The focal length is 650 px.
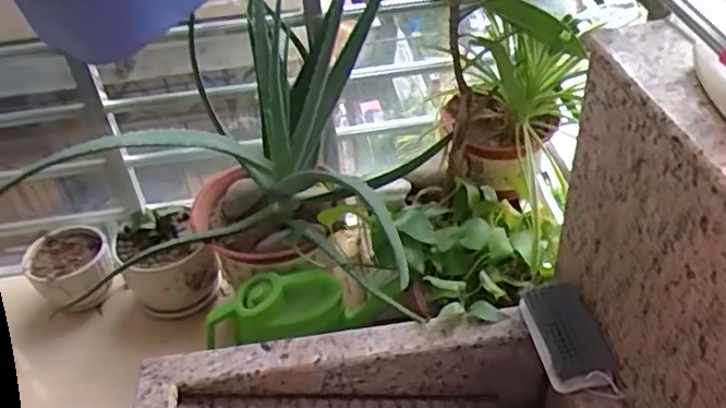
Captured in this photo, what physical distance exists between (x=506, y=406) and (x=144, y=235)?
0.652 m

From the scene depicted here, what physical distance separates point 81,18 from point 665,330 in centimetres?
54.6

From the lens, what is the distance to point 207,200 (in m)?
1.099

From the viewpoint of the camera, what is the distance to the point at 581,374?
0.715 metres

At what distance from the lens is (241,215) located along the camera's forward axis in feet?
3.577

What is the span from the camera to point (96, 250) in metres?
1.167

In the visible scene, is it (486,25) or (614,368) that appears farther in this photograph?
(486,25)

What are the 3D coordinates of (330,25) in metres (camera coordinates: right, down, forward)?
(-0.042, -0.235, 0.856)

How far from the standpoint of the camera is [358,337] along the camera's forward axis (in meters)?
0.794

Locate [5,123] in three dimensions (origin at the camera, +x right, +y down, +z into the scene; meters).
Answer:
(-0.590, -0.132, 1.071)

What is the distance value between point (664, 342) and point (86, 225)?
1002 mm

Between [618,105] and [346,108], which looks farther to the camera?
[346,108]

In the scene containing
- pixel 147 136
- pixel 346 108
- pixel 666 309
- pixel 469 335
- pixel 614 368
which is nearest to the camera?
pixel 666 309

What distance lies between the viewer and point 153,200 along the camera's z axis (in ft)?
4.132

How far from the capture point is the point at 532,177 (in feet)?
3.336

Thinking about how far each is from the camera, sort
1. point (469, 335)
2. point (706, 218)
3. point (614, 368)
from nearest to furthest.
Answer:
point (706, 218), point (614, 368), point (469, 335)

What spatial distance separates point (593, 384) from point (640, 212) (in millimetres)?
215

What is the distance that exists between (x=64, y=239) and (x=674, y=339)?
3.373 feet

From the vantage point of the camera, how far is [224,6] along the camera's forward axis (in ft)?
3.200

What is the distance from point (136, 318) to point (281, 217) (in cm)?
35.5

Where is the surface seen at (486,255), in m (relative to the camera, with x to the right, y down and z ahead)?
(0.170, 0.071, 0.892)

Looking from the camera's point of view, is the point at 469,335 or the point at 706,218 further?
the point at 469,335

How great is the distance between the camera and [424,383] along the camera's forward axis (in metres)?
0.830
